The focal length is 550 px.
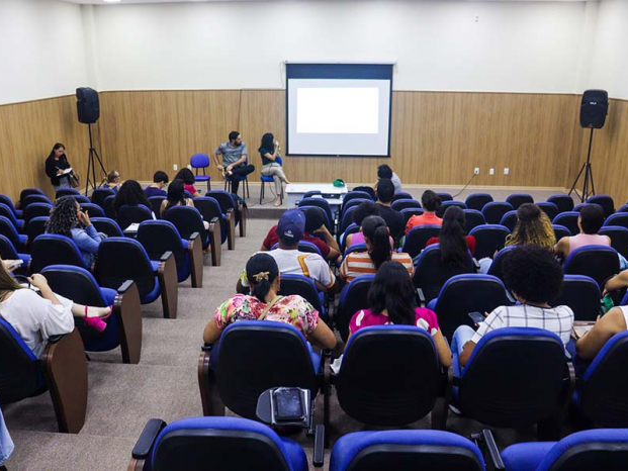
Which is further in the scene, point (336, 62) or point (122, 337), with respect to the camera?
point (336, 62)

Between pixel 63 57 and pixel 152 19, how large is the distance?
6.48 ft

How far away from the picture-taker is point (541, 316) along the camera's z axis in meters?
2.80

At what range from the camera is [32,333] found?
298cm

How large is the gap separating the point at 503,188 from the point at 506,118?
4.78 feet

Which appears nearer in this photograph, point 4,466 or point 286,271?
point 4,466

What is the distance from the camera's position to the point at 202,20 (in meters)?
11.3

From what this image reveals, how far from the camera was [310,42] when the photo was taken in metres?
11.2

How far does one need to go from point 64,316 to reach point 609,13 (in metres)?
11.1

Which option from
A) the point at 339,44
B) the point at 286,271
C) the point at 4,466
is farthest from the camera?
the point at 339,44

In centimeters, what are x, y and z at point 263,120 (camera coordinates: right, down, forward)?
(-109, -246, 1169)

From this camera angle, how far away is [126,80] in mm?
11823

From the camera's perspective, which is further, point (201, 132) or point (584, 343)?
point (201, 132)

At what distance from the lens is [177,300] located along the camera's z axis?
5.28 metres

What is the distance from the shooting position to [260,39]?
37.0 feet

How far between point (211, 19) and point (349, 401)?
10248 mm

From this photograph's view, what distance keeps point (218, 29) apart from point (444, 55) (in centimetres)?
467

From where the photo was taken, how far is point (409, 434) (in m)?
1.65

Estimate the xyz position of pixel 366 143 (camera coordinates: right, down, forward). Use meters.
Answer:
(1.12, -1.97, 11.67)

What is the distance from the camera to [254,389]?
2.76 metres

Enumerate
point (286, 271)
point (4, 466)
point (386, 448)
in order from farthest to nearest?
point (286, 271), point (4, 466), point (386, 448)

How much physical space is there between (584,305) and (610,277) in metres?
0.95

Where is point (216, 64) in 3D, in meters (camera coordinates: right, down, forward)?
(-2.06, -3.63, 11.50)
